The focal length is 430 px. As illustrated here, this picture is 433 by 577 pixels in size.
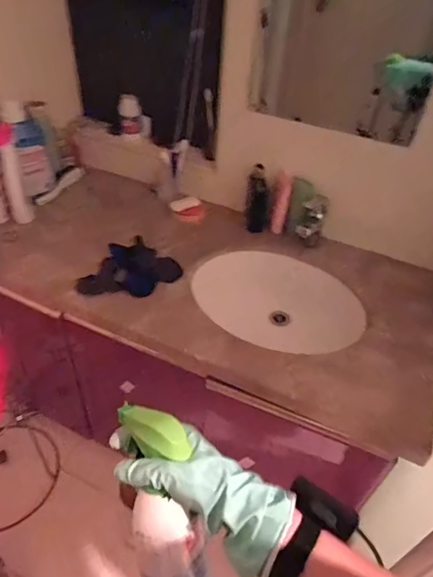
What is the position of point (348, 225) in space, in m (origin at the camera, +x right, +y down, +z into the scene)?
(0.573, -0.273, 1.861)

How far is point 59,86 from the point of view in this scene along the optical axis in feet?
4.346

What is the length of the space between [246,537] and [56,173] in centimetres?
127.4

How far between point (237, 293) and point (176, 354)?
443 millimetres

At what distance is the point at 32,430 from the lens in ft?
4.947

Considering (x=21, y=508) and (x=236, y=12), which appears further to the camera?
(x=21, y=508)

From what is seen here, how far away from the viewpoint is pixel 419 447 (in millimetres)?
799

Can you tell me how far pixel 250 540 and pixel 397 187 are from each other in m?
1.436

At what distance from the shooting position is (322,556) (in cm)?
37.1

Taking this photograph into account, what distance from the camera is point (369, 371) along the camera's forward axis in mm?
883

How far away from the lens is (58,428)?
152.3 cm

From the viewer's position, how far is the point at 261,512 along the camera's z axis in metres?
0.376

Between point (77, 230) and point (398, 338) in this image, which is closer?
point (398, 338)

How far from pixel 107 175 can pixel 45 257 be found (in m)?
0.466

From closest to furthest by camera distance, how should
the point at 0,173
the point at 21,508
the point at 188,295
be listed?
the point at 188,295
the point at 0,173
the point at 21,508

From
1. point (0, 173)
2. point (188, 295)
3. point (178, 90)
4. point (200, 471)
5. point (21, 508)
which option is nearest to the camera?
point (200, 471)

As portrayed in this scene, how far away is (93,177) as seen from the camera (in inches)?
58.65

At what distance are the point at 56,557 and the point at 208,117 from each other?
4.675 ft

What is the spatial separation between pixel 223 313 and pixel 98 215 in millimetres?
487

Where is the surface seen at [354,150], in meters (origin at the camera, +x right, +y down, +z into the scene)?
(0.516, -0.513, 1.593)

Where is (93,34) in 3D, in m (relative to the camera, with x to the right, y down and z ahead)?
(-0.378, -0.780, 1.311)

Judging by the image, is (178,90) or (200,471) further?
(178,90)

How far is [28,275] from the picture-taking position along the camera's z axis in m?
1.136
